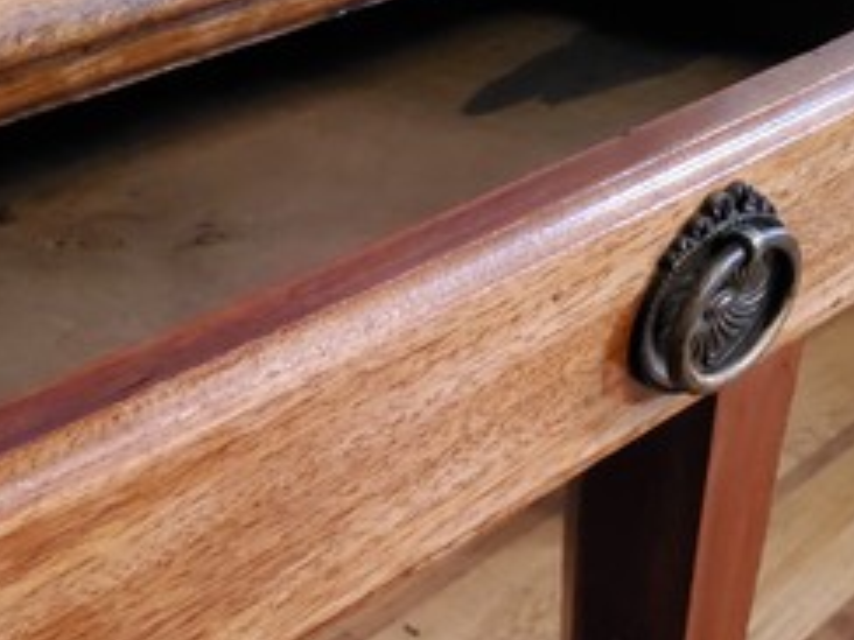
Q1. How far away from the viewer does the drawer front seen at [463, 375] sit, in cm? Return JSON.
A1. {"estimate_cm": 85.5}

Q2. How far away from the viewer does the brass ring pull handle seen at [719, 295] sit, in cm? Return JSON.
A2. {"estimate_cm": 93.1}

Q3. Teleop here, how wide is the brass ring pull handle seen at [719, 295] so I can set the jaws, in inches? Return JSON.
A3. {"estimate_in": 1.6}

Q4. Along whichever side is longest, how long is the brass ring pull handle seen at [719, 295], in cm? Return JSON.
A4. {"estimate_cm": 6.8}

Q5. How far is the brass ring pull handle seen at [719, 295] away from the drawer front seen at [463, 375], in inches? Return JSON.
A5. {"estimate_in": 4.5}

